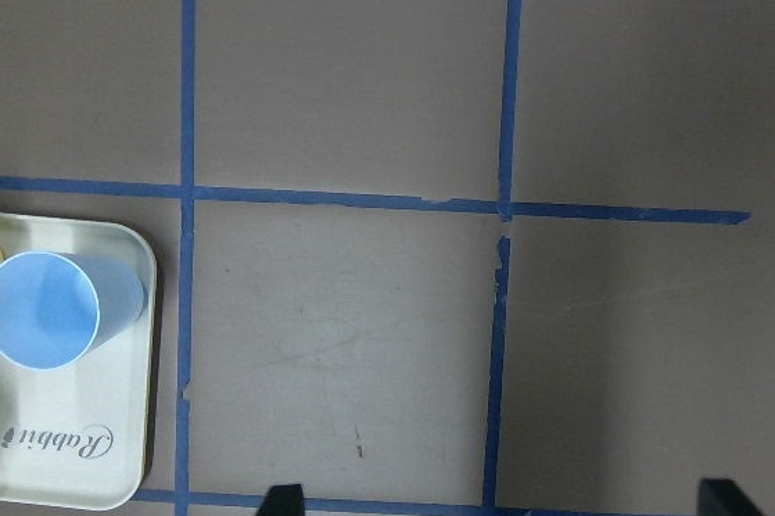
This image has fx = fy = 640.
forward fingertip travel left to the light blue cup: 31.5 cm
the light blue cup lateral side vs the fingertips: left
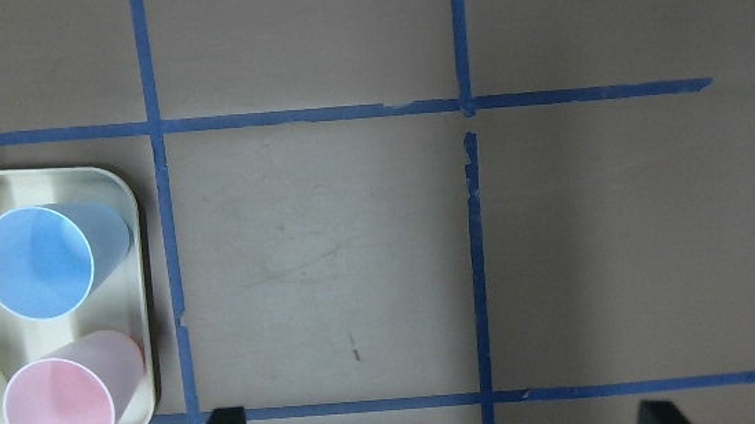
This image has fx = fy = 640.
forward fingertip travel left to the light blue cup located at column 47, row 255: 27.6 cm
the light blue cup located at column 47, row 255 lateral side vs the fingertips: left
